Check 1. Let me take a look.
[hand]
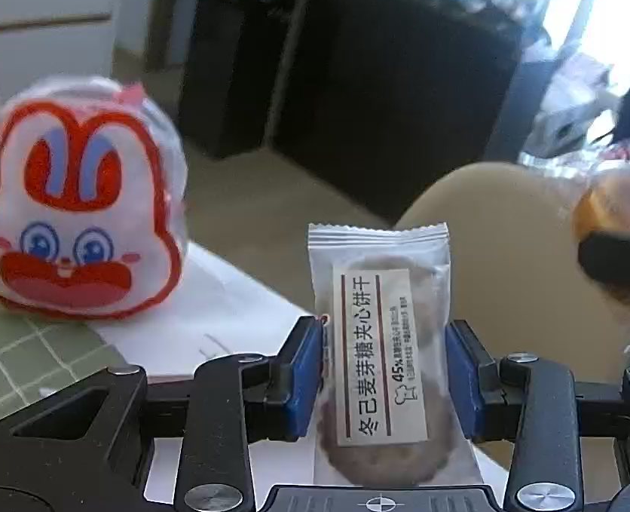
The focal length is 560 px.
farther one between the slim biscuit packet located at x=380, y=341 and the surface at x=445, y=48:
the surface at x=445, y=48
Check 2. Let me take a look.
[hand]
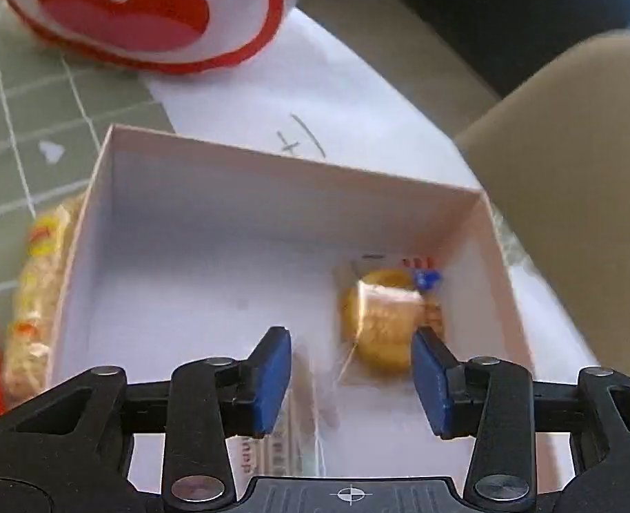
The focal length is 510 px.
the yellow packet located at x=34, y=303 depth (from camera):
8.1 inches
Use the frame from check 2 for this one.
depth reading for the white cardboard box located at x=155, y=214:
10.2 inches
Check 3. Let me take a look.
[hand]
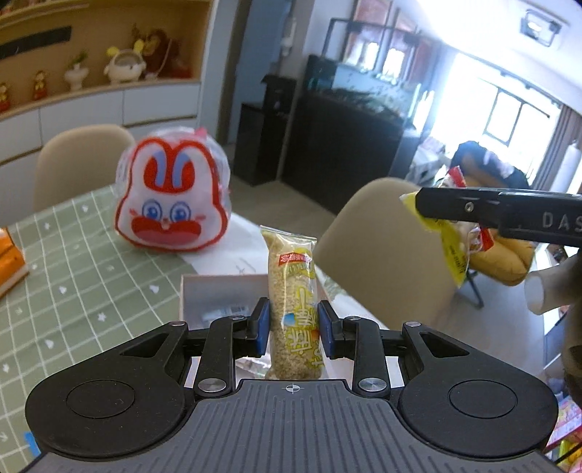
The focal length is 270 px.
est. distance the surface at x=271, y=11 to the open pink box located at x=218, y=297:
120.3 inches
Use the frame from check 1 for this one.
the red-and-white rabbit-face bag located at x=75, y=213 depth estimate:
17.3 inches
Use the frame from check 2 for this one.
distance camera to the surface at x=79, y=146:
11.2 inches
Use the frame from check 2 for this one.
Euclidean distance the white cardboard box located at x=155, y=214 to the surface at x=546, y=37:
75.7 inches
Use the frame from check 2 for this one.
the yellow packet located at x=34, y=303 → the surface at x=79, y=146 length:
4.7 inches
